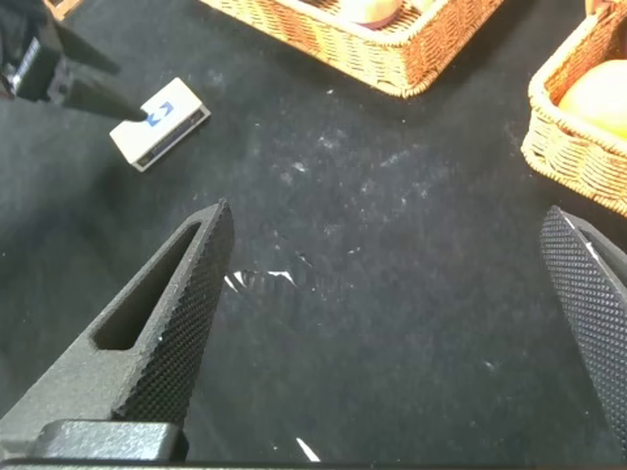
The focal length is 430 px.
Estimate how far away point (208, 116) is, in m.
0.46
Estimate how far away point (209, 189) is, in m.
0.41
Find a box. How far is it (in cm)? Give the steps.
Location: (161, 123)
Endpoints: (123, 154), (195, 94)
Apparent span = √((195 − 123)² + (154 − 94)²) = 94 px
True span ≈ 9.9 cm
Distance = focal length × true span ÷ apparent span = 430 × 9.9 ÷ 94 = 45.3 cm
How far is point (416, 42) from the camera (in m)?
0.35
